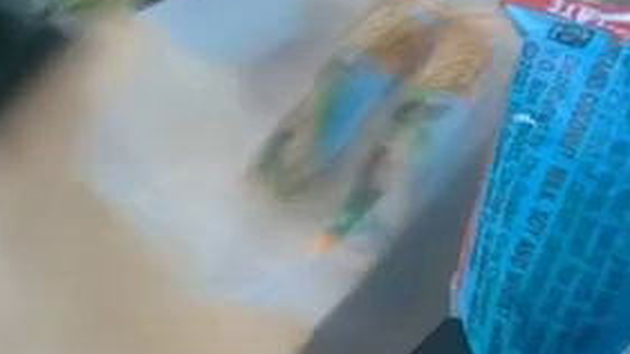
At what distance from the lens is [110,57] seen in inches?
19.38

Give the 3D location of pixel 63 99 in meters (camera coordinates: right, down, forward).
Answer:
(-0.152, -0.046, 0.496)

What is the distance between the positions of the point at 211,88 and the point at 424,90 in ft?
0.454

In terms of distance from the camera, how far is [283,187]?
0.371m

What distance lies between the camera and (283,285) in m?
0.346

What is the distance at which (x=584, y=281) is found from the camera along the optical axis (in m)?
0.087

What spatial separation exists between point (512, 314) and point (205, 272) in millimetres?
294

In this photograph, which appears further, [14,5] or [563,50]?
[14,5]

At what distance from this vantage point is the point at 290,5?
40.9 cm

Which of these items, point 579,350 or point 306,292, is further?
point 306,292

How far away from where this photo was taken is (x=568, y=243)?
0.292 feet

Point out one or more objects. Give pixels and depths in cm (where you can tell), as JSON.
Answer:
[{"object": "clear bin", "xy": [368, 108]}, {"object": "blue-wrapped granola bar", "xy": [613, 178], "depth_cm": 8.7}]

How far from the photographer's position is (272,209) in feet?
1.212

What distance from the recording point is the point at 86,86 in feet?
1.611

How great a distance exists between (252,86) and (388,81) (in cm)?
9.0

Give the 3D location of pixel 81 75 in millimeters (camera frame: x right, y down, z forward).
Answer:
(-142, -62, 498)

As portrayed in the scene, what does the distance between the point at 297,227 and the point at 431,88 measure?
0.092 meters

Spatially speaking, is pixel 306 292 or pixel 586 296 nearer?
pixel 586 296
